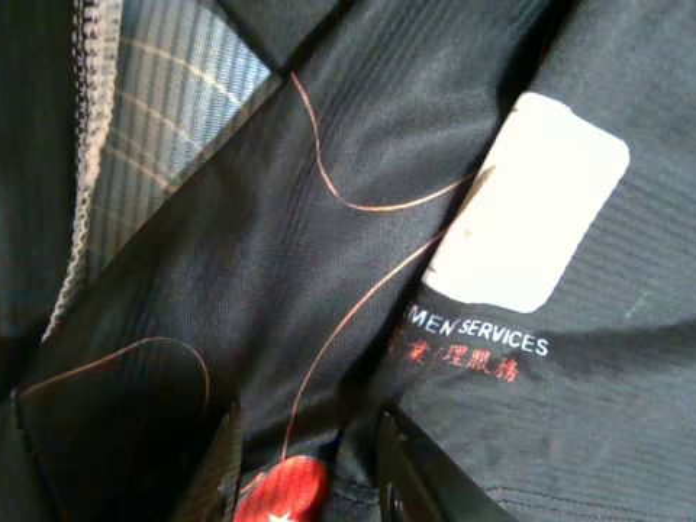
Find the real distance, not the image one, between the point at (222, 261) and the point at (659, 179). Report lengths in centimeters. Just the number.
9.3
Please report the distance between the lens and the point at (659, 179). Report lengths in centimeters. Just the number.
10.5
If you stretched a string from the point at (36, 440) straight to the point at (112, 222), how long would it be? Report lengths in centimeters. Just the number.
4.4
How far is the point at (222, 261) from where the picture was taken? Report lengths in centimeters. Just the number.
8.2
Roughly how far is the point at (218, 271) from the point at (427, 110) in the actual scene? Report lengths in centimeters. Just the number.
4.7
